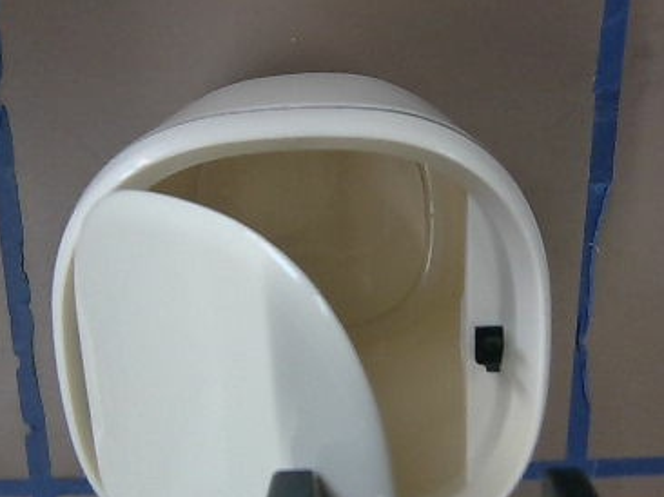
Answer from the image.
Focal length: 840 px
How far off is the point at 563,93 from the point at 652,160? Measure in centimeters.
4.9

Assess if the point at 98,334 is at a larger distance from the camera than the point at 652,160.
no

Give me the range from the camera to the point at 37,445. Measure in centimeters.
38.6

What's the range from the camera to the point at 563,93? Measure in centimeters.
33.2

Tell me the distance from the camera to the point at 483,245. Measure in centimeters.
22.3

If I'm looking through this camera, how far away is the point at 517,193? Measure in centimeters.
21.3

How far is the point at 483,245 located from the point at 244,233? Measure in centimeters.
8.1

